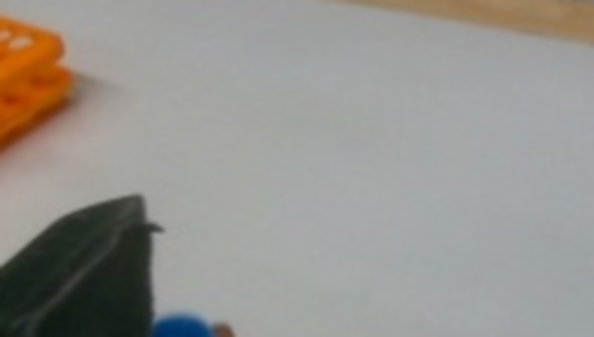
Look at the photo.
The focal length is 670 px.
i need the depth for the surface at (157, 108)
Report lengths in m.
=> 0.428
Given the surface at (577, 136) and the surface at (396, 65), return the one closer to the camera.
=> surface at (577, 136)
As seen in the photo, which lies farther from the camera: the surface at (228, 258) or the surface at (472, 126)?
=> surface at (472, 126)
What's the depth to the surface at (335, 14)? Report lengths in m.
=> 0.496
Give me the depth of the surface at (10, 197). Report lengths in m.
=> 0.377
